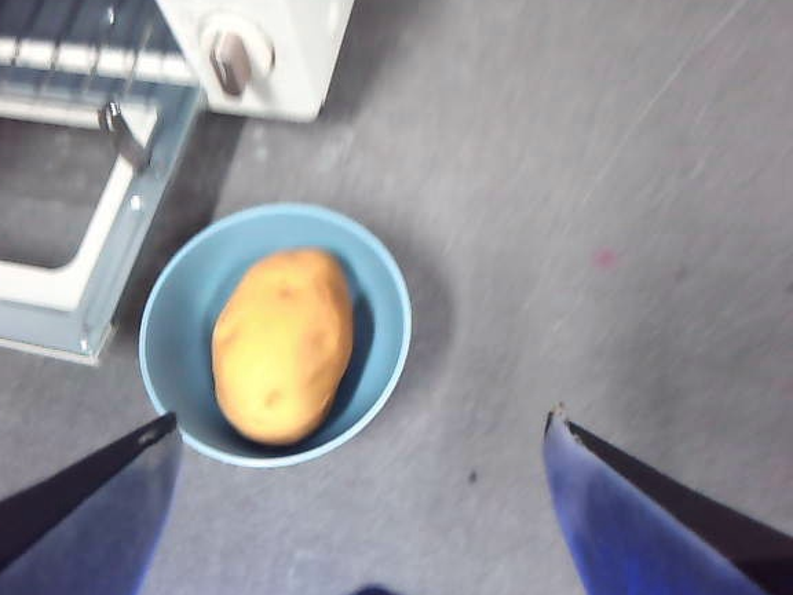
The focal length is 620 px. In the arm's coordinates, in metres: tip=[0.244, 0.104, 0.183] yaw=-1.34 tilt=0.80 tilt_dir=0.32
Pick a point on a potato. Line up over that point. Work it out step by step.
Potato: at (285, 342)
Spot straight below the gripper: (395, 517)
Offset right in the picture ≈ -0.043 m
Offset up in the picture ≈ 0.066 m
Picture right, in the arm's axes = (cos(yaw), sin(yaw)) = (cos(-1.34), sin(-1.34)) = (0.229, -0.973)
Picture up, in the arm's axes = (-sin(yaw), cos(yaw)) = (0.973, 0.229)
Move = offset right * picture right + offset up * picture up = -0.043 * (0.229, -0.973) + 0.066 * (0.973, 0.229) = (0.054, 0.057) m
New position = tip + move = (0.244, 0.104) + (0.054, 0.057) = (0.298, 0.161) m
Length of the move = sqrt(0.054^2 + 0.057^2) = 0.079 m
Lined up before moving (within 0.02 m)? 0.079 >= 0.02, so no
